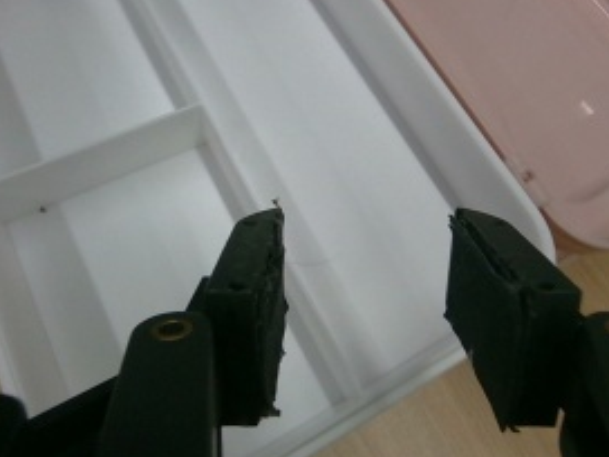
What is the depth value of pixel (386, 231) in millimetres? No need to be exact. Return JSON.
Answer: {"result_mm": 180}
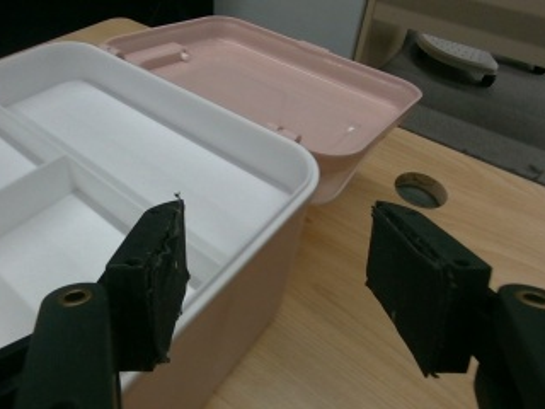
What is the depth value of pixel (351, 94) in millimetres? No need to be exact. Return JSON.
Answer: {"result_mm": 314}
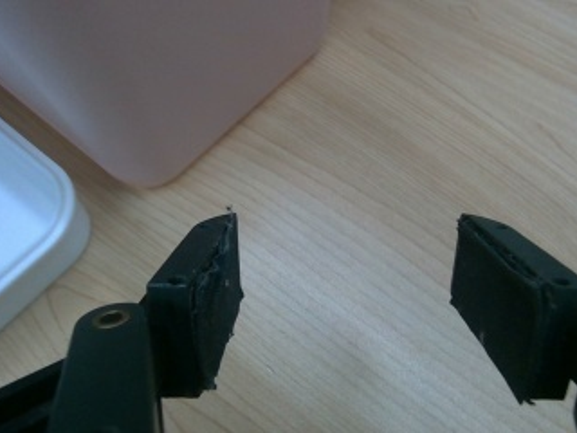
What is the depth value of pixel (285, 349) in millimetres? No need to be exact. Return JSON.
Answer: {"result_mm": 161}
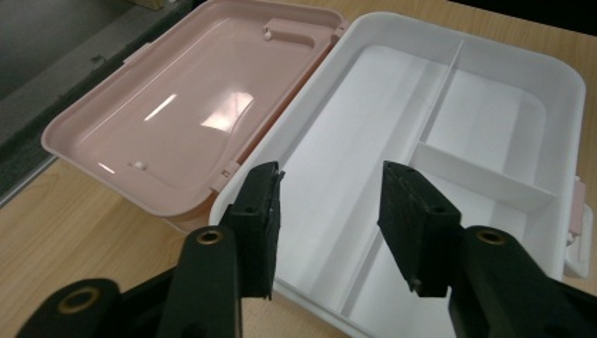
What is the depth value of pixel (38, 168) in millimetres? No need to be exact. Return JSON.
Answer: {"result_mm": 1029}
